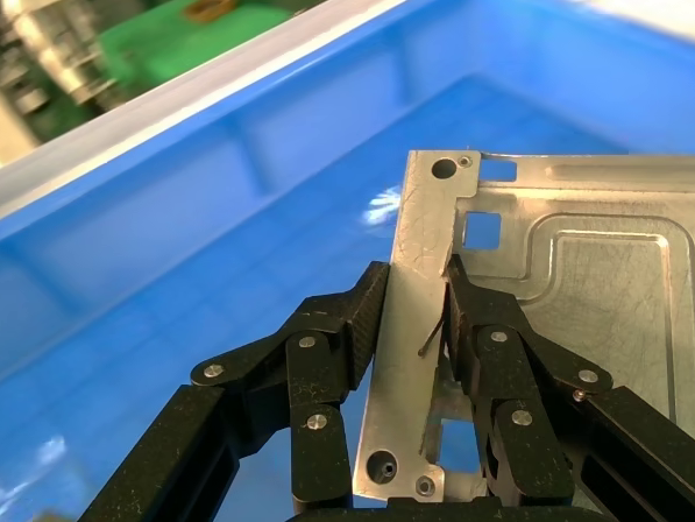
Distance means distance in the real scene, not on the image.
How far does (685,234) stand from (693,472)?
4.16 inches

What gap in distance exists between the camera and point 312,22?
45.8 centimetres

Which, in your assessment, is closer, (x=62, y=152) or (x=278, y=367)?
(x=278, y=367)

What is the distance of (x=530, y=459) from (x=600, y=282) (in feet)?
0.32

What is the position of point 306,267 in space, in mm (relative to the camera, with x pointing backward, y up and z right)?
(-279, -4, -22)

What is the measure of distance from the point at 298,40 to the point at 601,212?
0.35 metres

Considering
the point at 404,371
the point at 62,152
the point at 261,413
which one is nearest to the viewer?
the point at 261,413

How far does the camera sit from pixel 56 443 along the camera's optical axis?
0.24 m

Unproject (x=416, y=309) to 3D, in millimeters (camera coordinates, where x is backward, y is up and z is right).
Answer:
(-158, -15, 22)

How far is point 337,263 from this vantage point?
277mm

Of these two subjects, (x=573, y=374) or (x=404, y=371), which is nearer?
(x=573, y=374)

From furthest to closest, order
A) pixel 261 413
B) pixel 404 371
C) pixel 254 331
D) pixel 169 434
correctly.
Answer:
1. pixel 254 331
2. pixel 404 371
3. pixel 261 413
4. pixel 169 434

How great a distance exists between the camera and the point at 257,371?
0.11 metres

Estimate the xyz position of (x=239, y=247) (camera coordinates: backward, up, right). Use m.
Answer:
(-0.297, 0.008, -0.062)

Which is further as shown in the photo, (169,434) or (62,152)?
(62,152)

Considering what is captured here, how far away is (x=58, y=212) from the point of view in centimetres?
24.3

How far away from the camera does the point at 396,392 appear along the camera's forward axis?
151 mm

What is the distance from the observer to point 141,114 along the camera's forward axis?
1.297 ft

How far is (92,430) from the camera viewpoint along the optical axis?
240mm

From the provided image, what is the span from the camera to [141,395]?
0.25 m

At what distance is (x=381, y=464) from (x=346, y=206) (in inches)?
7.12
